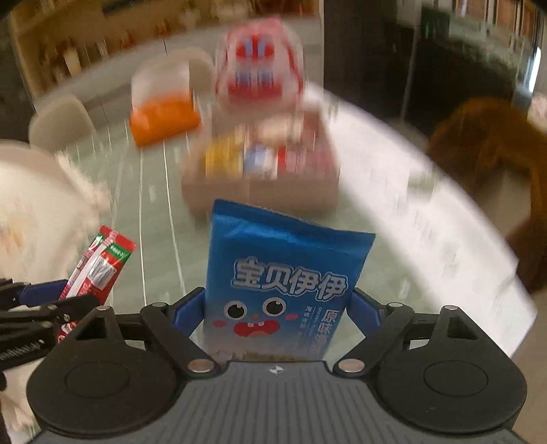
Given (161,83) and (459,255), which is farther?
(161,83)

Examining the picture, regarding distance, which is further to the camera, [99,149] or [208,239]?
[99,149]

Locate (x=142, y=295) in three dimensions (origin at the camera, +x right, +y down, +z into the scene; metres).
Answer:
(-0.157, 0.077, 0.262)

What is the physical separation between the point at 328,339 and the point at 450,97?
2202 mm

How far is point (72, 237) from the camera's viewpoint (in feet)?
1.020

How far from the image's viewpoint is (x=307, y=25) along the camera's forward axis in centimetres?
106.6

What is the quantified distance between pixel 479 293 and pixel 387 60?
2.336 meters

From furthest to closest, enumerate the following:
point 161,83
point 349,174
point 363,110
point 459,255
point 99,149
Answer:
point 363,110 > point 99,149 > point 161,83 > point 349,174 > point 459,255

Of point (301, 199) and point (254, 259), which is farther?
point (301, 199)

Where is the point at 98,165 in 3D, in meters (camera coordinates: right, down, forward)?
(-0.404, -0.146, 0.464)

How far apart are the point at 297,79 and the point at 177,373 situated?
566mm

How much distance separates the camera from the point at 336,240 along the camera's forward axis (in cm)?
10.2

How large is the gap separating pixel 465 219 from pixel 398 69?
2.239 m

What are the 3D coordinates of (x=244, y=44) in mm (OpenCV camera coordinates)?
(-66, -390, 430)

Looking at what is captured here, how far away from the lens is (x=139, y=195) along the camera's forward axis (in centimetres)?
37.8

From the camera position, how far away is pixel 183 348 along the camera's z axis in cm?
6.1

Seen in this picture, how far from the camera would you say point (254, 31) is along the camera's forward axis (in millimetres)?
411

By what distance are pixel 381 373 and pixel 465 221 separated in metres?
0.359

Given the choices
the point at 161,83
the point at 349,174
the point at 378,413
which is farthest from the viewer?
the point at 161,83

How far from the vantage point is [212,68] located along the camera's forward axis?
2.832ft

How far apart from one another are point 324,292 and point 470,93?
2089mm

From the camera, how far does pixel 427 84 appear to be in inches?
64.27

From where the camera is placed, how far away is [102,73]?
35.01 inches
